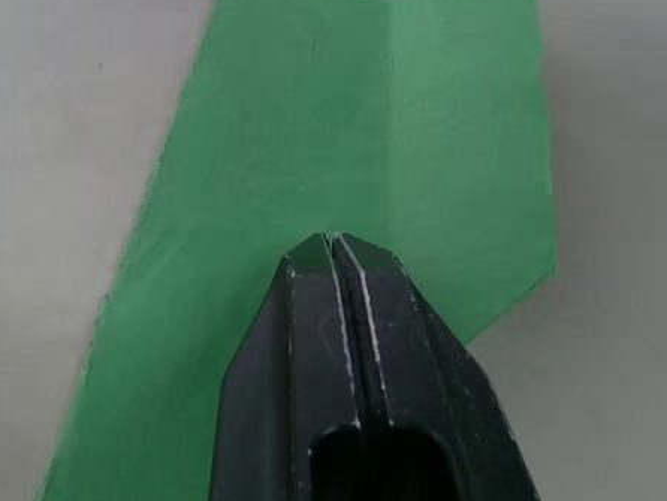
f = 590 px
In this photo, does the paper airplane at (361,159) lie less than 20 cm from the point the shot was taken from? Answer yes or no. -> yes
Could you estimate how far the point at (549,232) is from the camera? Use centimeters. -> roughly 11.5 cm
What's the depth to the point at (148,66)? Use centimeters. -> roughly 11.7 cm
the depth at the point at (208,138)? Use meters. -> roughly 0.109 m
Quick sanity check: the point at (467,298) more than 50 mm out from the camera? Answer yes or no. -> yes
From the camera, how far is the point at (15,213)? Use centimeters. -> roughly 10.2 cm
